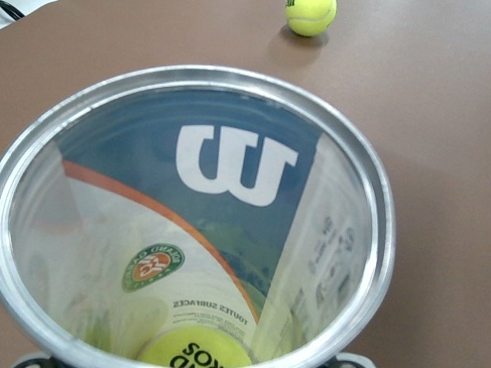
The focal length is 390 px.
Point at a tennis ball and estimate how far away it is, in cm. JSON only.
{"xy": [311, 5], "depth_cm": 48.2}
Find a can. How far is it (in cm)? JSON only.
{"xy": [190, 198], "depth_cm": 16.7}
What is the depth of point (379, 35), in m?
0.541
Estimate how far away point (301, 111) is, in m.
0.137
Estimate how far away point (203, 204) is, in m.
0.169
